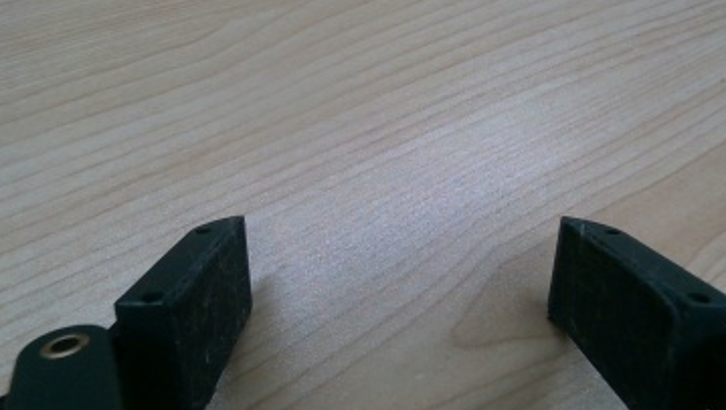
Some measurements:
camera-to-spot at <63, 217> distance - 4.6 inches
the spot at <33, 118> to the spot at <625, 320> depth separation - 2.4 inches
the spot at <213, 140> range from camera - 5.1 inches
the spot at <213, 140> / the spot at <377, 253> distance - 2.4 inches
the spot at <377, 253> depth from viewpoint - 4.4 inches
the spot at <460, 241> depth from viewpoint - 4.5 inches
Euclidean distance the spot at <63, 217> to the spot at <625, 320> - 5.2 inches
